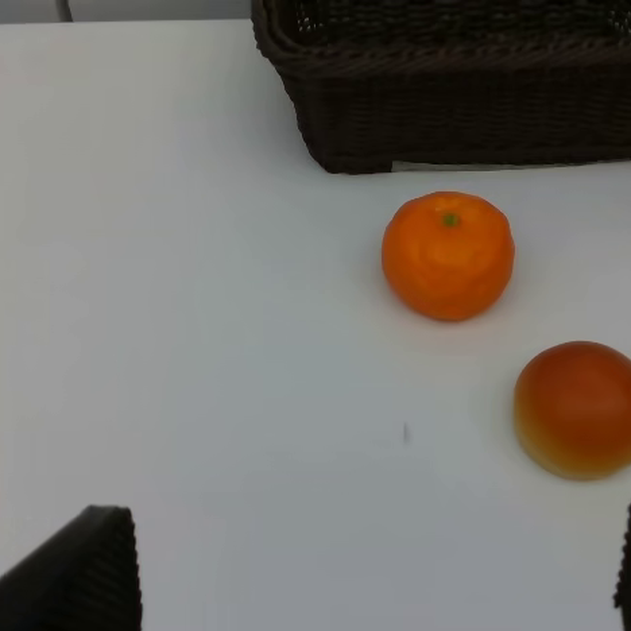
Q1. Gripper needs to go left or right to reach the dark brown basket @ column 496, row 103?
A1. right

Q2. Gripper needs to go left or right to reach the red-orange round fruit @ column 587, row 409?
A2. right

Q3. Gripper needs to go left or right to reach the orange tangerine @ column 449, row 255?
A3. right

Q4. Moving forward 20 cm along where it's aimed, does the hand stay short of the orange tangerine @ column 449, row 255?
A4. Yes.

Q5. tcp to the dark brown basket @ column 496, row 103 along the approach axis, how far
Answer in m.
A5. 0.368

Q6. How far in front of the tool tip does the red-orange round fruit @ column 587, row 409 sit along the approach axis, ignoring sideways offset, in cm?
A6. 21.0

